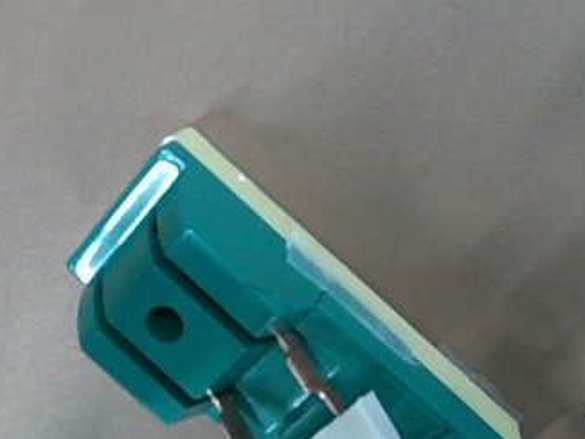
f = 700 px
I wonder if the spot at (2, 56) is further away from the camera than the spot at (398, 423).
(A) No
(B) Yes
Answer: B
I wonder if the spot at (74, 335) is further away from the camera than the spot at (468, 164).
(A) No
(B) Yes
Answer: B
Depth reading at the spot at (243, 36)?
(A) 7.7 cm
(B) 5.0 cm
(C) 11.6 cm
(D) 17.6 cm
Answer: D
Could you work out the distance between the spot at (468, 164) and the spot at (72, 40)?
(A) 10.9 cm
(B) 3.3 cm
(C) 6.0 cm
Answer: A
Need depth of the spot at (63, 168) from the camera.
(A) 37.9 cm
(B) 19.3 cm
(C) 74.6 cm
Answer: B
